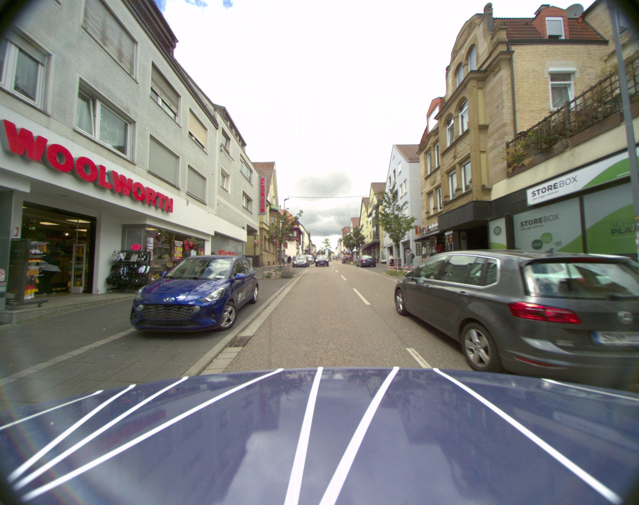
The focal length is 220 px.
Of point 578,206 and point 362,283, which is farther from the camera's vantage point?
point 362,283

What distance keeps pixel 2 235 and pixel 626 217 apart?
51.5 ft

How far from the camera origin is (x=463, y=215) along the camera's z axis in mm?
12468

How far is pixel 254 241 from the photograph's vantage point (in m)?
24.2

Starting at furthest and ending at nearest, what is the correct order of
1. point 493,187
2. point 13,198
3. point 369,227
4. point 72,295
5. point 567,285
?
point 369,227 > point 493,187 > point 72,295 > point 13,198 > point 567,285

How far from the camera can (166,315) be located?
381 cm

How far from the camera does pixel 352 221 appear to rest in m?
70.5

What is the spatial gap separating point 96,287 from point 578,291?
36.8 feet

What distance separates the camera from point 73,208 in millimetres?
6782

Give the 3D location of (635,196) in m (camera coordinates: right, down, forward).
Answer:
(7.04, -1.25, 4.99)

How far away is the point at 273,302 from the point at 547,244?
10.8 m

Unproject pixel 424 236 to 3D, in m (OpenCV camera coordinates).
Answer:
(8.89, -1.32, 19.15)

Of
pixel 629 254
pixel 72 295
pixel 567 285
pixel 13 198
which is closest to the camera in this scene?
pixel 567 285

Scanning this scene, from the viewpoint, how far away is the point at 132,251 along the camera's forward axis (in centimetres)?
826

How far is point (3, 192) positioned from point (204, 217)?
25.2 ft

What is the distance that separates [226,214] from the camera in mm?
15053

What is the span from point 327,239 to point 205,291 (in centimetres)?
6249

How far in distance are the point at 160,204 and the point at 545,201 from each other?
14884 millimetres

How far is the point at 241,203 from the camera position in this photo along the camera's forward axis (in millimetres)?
18099

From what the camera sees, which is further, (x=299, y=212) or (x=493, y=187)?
(x=299, y=212)

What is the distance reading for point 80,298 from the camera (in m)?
7.38

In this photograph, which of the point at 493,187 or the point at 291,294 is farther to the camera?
the point at 493,187

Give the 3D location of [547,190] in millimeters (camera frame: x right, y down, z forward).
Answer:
(8715, -2367, 8575)
